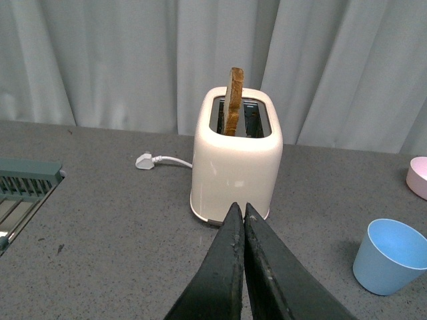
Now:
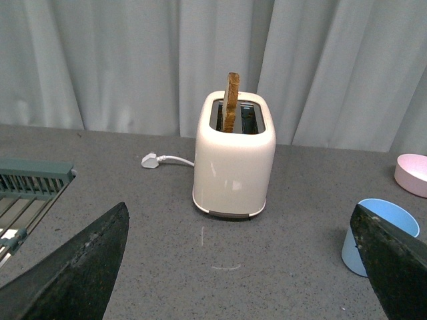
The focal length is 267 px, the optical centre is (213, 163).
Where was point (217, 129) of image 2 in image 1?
[218, 130]
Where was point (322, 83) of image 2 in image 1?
[331, 79]
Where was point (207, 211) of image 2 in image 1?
[206, 219]
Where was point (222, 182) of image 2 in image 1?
[223, 189]
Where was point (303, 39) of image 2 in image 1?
[313, 31]
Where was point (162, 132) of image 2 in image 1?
[159, 129]
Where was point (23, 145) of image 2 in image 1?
[9, 142]
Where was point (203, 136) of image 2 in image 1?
[202, 138]
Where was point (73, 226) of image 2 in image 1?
[59, 235]
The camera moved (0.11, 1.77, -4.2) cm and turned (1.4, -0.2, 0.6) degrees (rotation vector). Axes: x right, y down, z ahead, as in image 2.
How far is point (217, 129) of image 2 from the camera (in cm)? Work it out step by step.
In image 1: (218, 130)
Lens distortion: small
Without the rotation = (218, 130) rotated by (-1.4, 0.2, -0.6) degrees = (219, 137)
Parallax in y = 137 − 129 = 8 px, too small to triangulate
Depth ≈ 44.5 cm
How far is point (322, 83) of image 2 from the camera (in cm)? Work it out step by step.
In image 1: (331, 79)
Lens distortion: small
Without the rotation = (331, 79) rotated by (-1.4, 0.2, -0.6) degrees = (330, 85)
Parallax in x = 330 − 322 = 8 px, too small to triangulate
Depth ≈ 61.0 cm
